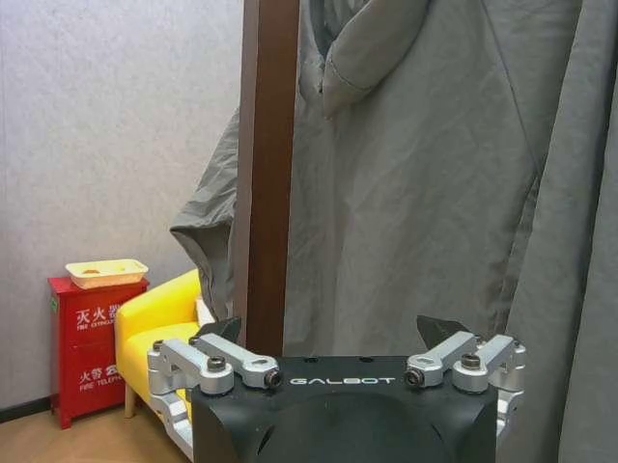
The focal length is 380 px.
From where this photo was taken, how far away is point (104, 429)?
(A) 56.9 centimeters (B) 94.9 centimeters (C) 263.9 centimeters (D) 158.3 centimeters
D
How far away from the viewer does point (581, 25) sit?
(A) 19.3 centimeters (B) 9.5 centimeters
A
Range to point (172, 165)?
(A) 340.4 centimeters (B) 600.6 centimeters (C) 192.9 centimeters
C
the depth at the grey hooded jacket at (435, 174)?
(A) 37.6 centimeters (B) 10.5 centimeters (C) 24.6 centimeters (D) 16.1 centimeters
C
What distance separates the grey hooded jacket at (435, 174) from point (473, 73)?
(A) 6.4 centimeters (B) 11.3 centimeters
A
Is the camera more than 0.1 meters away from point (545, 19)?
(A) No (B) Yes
B
